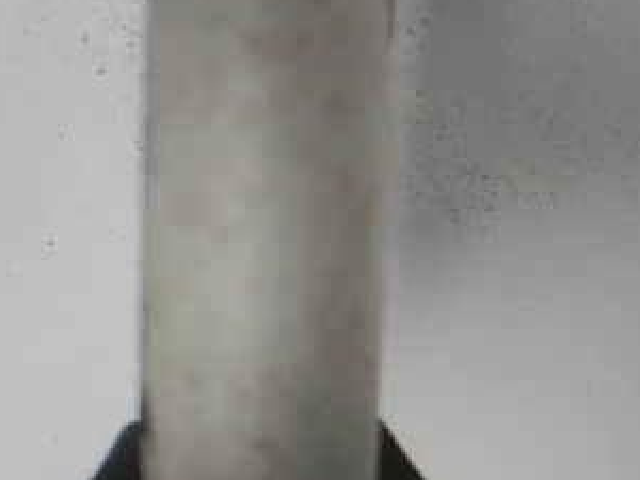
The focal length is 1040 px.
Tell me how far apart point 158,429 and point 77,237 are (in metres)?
0.147

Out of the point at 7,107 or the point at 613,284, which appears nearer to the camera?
the point at 7,107

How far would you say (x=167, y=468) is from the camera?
3.30 inches

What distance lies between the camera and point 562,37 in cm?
20.9

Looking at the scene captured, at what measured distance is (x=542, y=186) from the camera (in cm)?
22.5

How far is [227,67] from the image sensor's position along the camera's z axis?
3.05 inches

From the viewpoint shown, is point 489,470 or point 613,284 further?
point 489,470

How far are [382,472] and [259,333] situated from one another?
2.8cm

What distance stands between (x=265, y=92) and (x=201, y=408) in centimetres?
2.5

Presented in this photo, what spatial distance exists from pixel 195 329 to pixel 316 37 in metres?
0.024

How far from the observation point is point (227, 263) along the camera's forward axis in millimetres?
80

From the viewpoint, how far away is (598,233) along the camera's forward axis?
0.758 feet

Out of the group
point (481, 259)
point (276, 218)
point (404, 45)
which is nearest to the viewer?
point (276, 218)

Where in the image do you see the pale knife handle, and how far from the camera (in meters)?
(263,201), 0.079 meters

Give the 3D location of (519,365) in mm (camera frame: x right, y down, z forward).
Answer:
(47, 30, 247)

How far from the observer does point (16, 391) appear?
0.244 metres

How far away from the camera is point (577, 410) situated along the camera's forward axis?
254mm

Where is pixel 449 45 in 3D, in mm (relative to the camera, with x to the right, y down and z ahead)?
(25, -38, 209)
